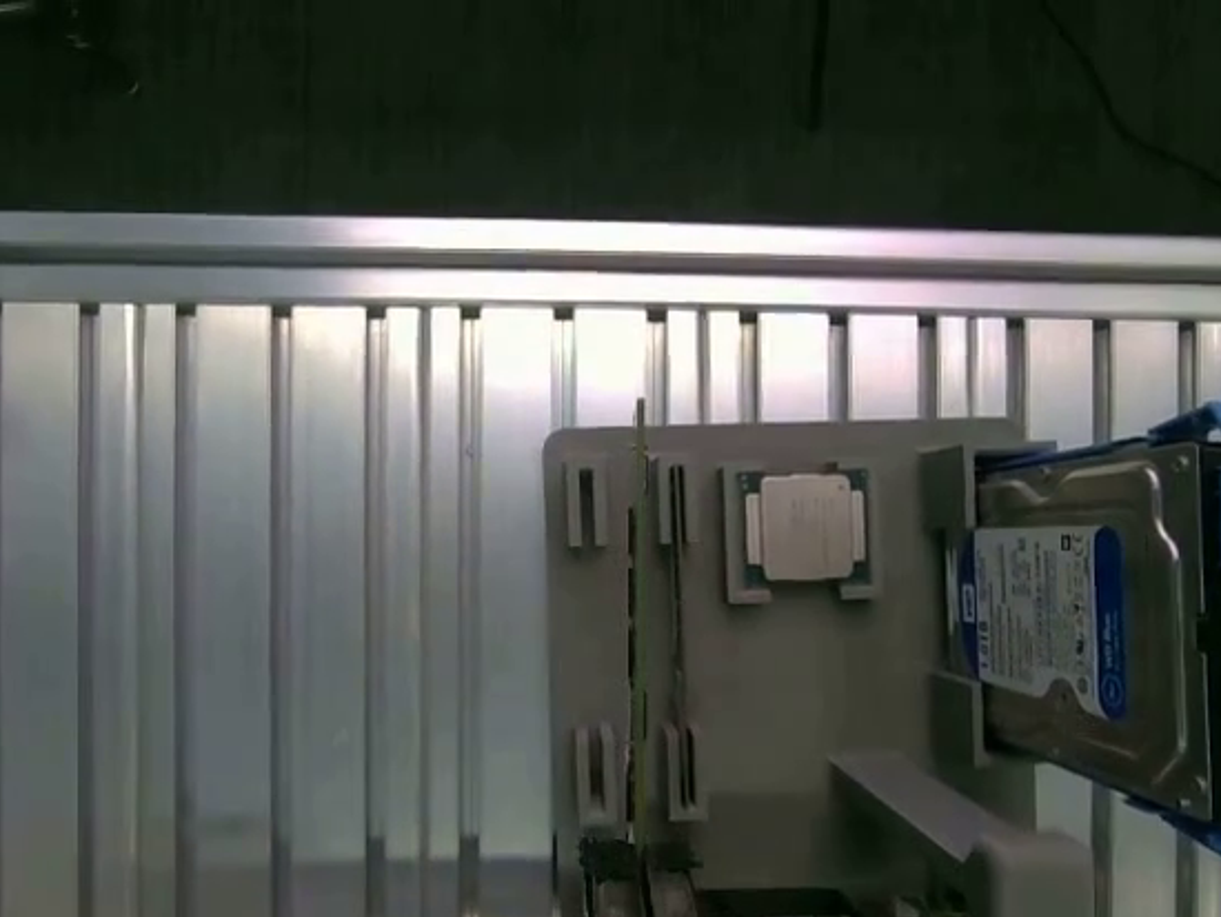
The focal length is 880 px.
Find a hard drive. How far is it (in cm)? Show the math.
Location: (1117, 609)
Endpoints: (1117, 788), (1127, 442)
Size in pixels = √((1127 - 1117)² + (788 - 442)²) = 346 px
Real size ≈ 10.3 cm
Depth = focal length · real size / size in pixels = 880 · 10.3 / 346 = 26.2 cm
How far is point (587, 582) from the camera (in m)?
0.36
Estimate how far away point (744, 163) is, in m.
1.24
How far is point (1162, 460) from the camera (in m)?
0.24
